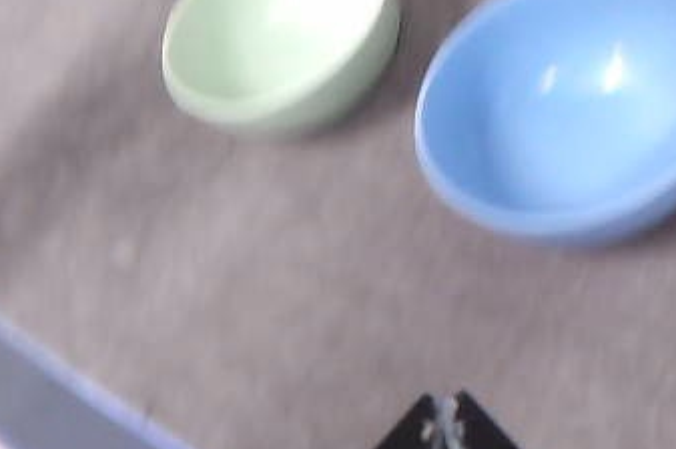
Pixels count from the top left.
Along where the gripper points, the separation between its tips and the blue bowl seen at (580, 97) is 315 millimetres.
Measured against the claw, the blue bowl lies right.
